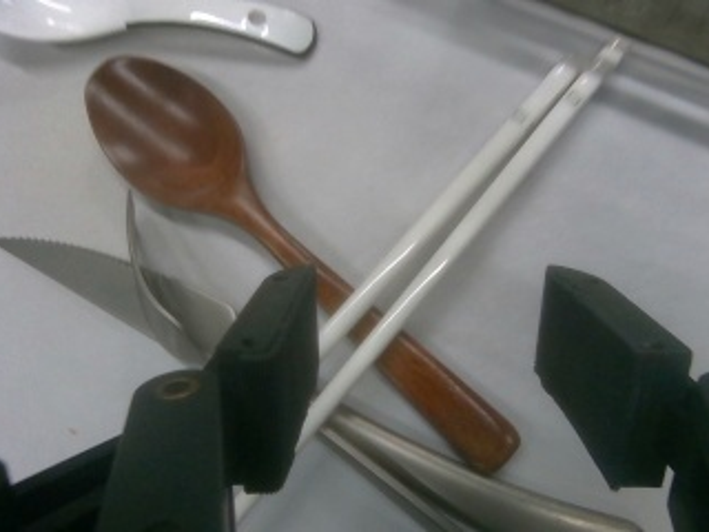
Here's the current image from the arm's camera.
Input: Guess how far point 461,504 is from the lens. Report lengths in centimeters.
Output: Maybe 13.3 centimeters.
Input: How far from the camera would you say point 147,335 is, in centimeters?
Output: Approximately 16.5 centimeters.
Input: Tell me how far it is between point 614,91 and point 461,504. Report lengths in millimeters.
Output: About 140 millimeters.
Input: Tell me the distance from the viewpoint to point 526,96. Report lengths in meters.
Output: Roughly 0.162 meters.
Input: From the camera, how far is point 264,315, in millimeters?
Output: Close to 80 millimeters.
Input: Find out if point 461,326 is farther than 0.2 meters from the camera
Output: no
